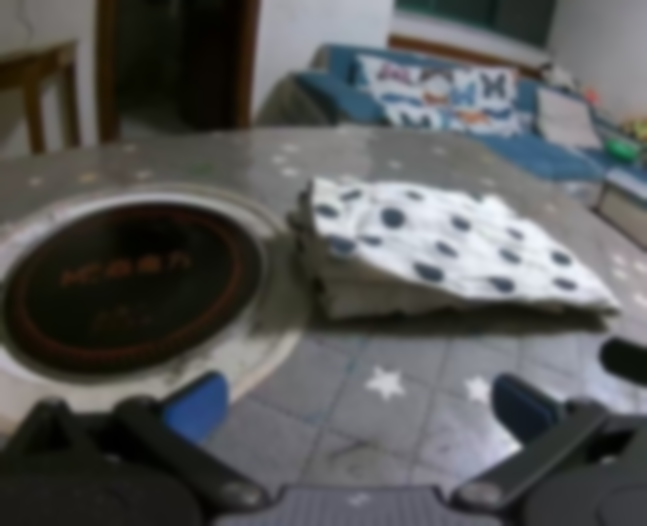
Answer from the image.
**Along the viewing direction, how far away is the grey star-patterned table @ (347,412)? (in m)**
0.21

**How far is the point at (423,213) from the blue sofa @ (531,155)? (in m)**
2.08

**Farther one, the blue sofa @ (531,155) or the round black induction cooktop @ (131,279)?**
blue sofa

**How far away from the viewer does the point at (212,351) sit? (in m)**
0.24

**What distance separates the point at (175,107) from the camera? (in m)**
3.22

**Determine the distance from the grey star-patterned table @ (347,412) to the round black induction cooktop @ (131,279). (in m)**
0.19

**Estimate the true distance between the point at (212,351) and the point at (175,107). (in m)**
3.51

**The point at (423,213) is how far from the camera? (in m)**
0.33

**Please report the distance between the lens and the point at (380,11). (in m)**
2.06

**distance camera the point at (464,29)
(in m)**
2.65

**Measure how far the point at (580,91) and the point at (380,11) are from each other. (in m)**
1.85

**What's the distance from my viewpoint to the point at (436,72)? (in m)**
2.14

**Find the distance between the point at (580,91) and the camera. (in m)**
2.65

